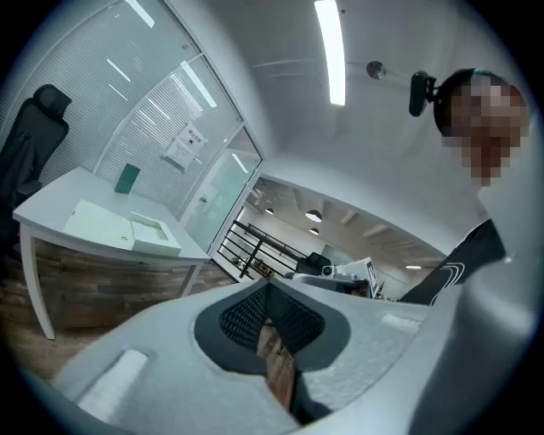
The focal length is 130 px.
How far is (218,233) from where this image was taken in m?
2.40

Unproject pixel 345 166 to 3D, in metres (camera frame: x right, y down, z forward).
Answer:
(1.493, -0.954, 2.243)

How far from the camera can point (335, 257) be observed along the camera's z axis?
5.97 metres

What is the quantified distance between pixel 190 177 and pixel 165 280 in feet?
4.45

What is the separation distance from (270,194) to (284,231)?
1982 millimetres

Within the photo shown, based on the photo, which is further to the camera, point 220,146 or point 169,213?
point 220,146

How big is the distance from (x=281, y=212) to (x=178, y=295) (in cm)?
597.1

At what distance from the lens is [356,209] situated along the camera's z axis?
196.2cm

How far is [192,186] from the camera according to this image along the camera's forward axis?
156.7 cm

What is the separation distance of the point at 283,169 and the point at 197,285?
2.59 meters

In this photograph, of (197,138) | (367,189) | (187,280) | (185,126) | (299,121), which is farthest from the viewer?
(299,121)

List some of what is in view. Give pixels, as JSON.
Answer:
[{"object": "box", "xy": [155, 236]}]

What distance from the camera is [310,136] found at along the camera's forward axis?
2.75 meters

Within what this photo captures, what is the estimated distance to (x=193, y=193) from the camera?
159.8 cm

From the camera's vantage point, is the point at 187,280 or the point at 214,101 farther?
the point at 214,101

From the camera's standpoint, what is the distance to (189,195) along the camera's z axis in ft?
5.16

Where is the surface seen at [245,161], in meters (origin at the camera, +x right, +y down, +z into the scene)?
(-0.478, -1.053, 2.365)

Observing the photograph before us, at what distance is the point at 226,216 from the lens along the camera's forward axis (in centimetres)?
246.7
